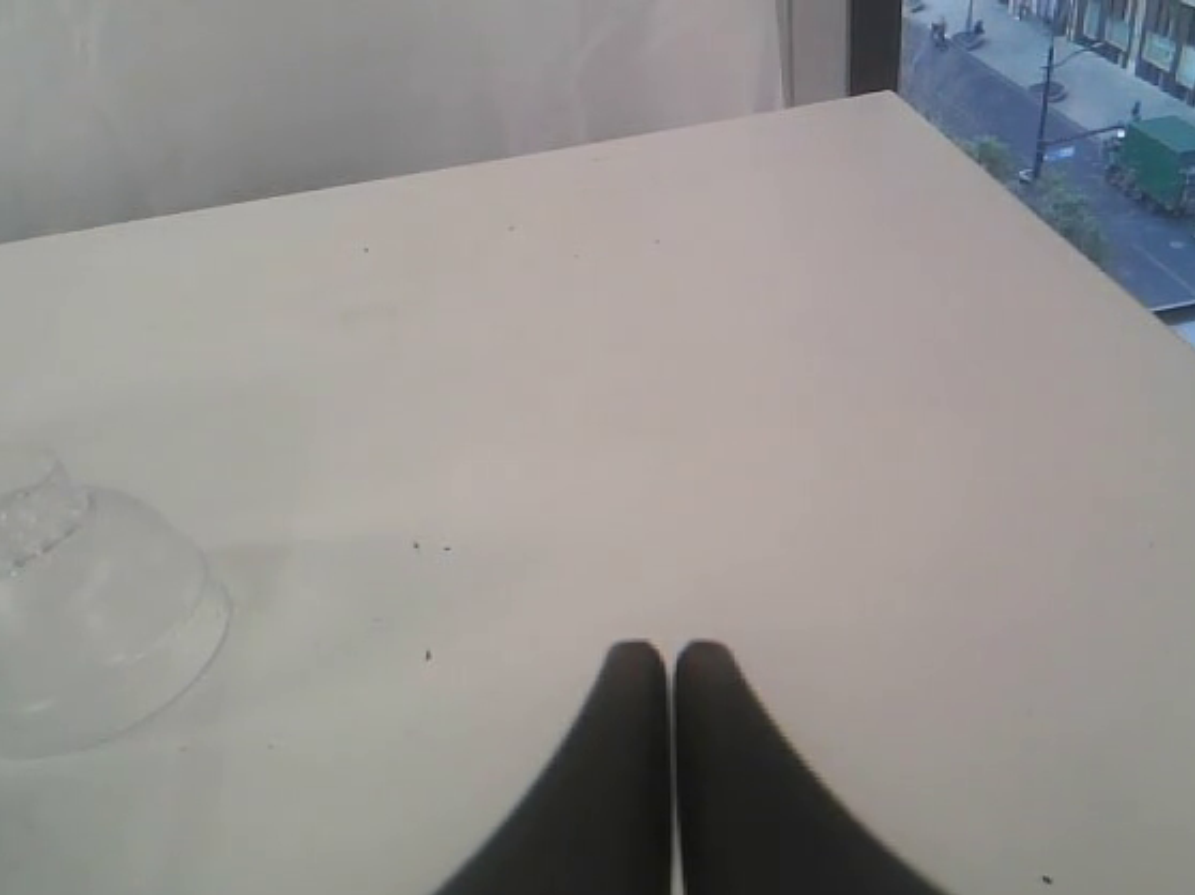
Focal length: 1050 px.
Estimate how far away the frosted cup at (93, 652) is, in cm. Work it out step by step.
Real span ≈ 8.6 cm
Endpoints: (93, 489), (93, 744)
Apparent span = 744 - 489 = 255 px
Distance = focal length * real span / apparent span = 1050 * 8.6 / 255 = 35.4 cm
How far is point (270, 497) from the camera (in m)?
0.430
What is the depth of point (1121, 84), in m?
1.875
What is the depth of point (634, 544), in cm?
38.5
